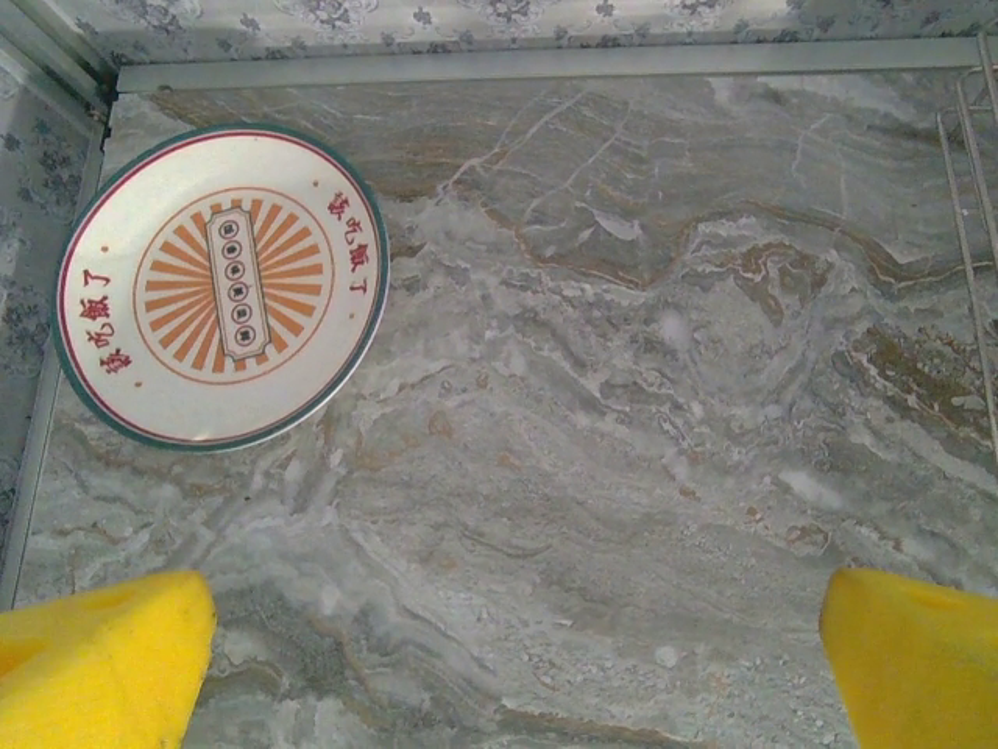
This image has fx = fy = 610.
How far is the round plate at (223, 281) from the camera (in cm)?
36.2
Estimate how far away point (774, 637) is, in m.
0.303
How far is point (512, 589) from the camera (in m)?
0.319
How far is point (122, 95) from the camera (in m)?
0.411
